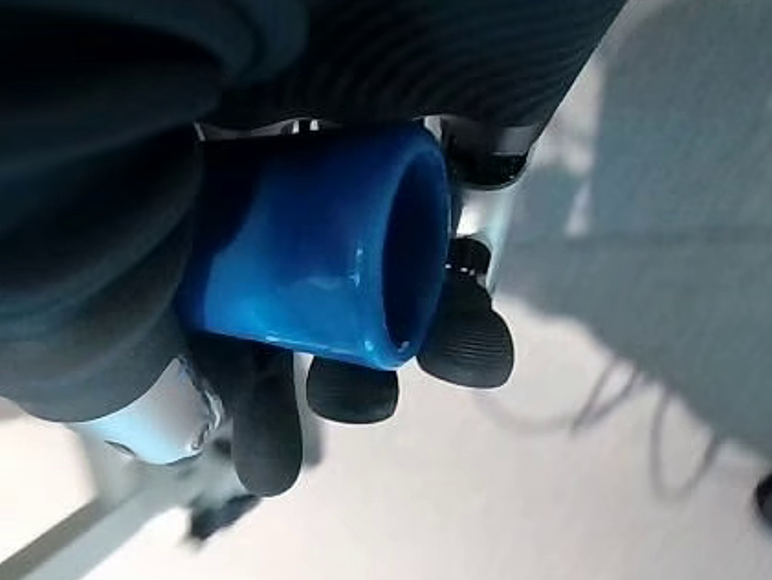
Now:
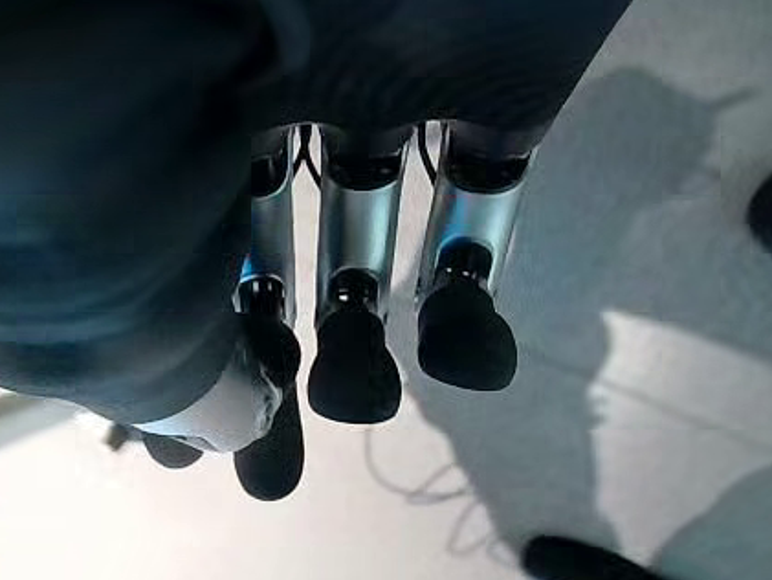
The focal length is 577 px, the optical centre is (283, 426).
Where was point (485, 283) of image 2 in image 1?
on the gripper
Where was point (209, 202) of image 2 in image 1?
on the gripper
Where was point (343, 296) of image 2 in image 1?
moved
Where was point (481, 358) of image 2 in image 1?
moved
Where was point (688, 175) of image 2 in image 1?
out of view
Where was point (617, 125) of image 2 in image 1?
out of view
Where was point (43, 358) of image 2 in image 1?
on the gripper
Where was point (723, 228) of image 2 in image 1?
out of view
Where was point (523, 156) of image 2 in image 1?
on the gripper
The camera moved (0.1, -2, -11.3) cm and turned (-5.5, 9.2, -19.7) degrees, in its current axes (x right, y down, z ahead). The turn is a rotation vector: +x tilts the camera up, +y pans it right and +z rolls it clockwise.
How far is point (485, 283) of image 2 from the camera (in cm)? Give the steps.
Same point in image 1: it moves with the camera, so can't triangulate
Depth ≈ 12.8 cm
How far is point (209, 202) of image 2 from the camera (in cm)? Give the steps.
Same point in image 1: it moves with the camera, so can't triangulate
Depth ≈ 6.5 cm
